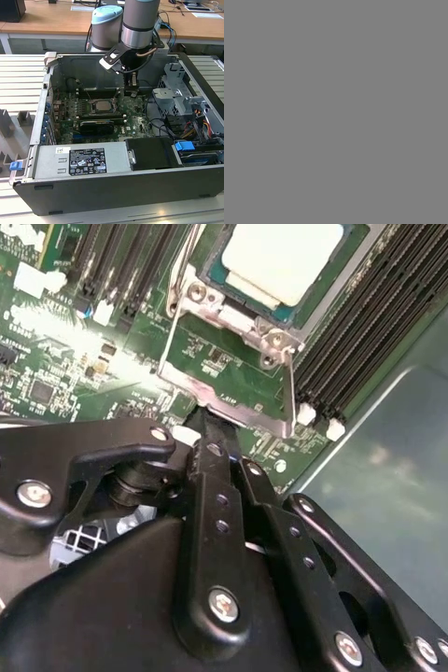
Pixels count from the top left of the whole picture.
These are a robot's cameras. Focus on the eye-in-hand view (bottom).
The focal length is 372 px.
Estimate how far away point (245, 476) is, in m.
0.123
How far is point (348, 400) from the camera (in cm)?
20.5
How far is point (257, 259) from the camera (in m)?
0.163
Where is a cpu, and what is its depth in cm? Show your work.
Location: (285, 256)
Edge pixels: (224, 266), (323, 266)
Size in the image = 323 - 224 = 99 px
Actual size ≈ 4.5 cm
Distance = focal length * actual size / size in the image = 372 * 4.5 / 99 = 16.9 cm
